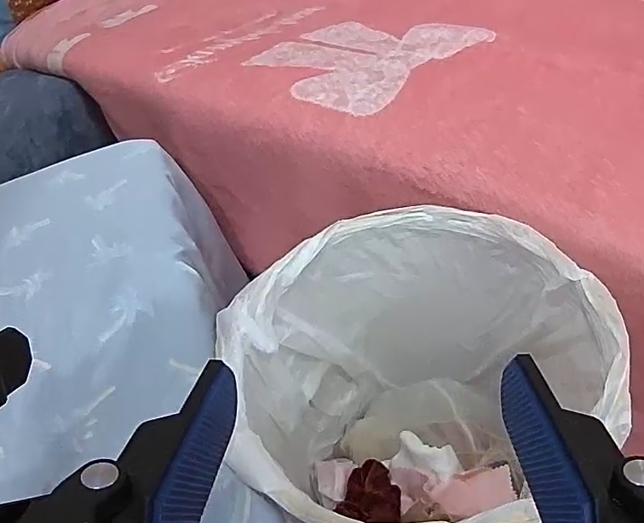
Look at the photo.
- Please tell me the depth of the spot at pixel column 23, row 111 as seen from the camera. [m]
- about 0.781 metres
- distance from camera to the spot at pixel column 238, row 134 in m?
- about 0.525 metres
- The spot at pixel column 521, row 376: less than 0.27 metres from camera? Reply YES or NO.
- YES
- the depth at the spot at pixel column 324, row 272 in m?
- about 0.390 metres
